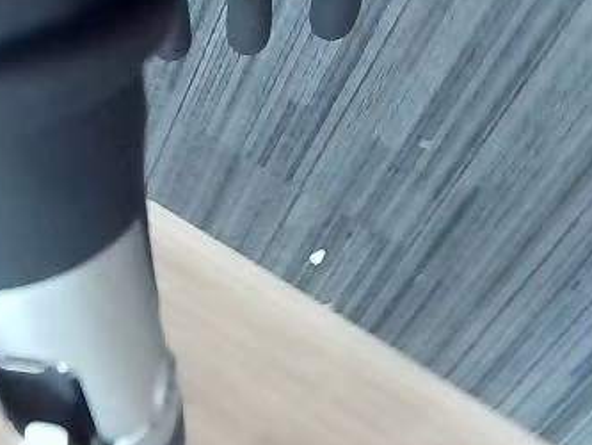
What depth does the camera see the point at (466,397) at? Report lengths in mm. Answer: Around 690 mm.
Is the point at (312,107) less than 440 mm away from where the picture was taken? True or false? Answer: False.
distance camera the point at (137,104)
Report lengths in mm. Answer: It's roughly 61 mm from the lens.
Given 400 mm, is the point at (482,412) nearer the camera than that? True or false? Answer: False.
